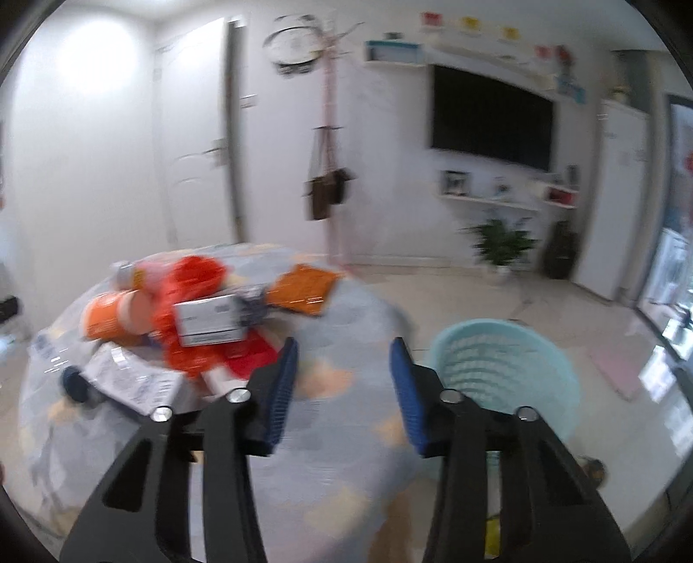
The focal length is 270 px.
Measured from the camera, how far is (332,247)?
5.540 ft

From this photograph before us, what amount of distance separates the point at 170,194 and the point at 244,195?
0.69m

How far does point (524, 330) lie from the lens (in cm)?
38.1

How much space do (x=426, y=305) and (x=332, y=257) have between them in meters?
0.67

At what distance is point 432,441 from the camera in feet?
0.21

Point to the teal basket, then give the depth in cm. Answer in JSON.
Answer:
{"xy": [502, 372], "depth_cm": 41.9}

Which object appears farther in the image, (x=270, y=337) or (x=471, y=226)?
(x=471, y=226)

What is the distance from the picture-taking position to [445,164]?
61.94 inches

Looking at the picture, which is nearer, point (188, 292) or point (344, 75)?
point (188, 292)

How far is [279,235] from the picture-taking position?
6.202 feet

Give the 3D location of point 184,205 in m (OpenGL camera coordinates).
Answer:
(-1.261, 0.588, -1.743)

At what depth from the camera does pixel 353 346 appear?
280 millimetres

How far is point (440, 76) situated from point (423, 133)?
0.42 meters

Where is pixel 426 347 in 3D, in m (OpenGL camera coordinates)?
(0.390, -0.321, -1.242)

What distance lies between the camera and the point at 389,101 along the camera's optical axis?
1.40m

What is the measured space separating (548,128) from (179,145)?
2.70 meters

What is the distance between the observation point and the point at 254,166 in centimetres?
163.9

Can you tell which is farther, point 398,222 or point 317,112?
point 398,222
